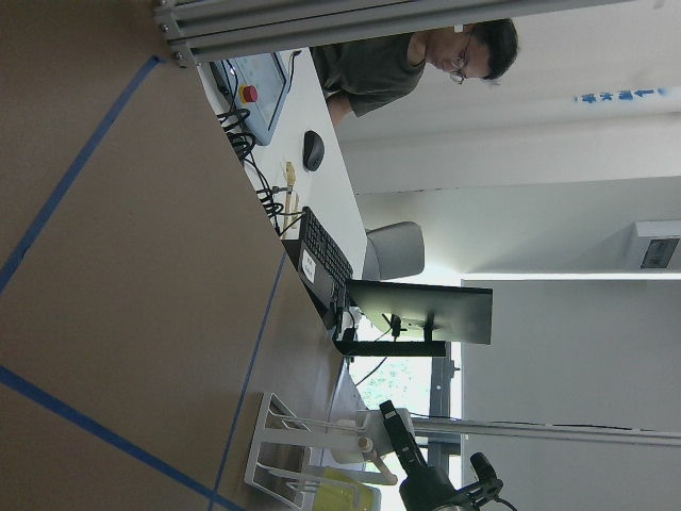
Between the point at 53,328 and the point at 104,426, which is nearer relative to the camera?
the point at 53,328

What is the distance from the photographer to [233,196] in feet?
2.244

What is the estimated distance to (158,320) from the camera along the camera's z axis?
524 mm

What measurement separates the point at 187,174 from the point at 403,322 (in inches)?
32.71

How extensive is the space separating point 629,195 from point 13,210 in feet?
8.038

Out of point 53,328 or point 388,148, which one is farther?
point 388,148

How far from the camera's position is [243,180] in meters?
0.713

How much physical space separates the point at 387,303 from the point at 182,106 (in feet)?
2.368

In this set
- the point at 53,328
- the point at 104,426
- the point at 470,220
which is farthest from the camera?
the point at 470,220

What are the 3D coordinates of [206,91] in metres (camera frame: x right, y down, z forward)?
(-0.221, -0.275, 0.814)

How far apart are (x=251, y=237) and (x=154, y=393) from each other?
0.284 meters

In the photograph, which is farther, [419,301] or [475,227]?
[475,227]

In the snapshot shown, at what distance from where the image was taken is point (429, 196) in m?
2.447

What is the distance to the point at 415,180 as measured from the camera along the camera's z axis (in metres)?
2.459

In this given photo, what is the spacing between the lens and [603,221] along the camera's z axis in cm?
241.4

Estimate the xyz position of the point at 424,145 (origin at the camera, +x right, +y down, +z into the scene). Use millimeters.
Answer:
(431, -587, 2570)

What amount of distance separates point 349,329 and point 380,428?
829 millimetres

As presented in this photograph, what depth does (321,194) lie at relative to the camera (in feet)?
4.510

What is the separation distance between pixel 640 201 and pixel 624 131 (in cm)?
33.6

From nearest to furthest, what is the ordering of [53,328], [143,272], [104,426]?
1. [53,328]
2. [104,426]
3. [143,272]

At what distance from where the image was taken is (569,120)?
2.376 meters

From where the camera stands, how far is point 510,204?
2.413m

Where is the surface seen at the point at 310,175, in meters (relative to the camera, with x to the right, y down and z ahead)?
(-0.080, -0.216, 1.282)
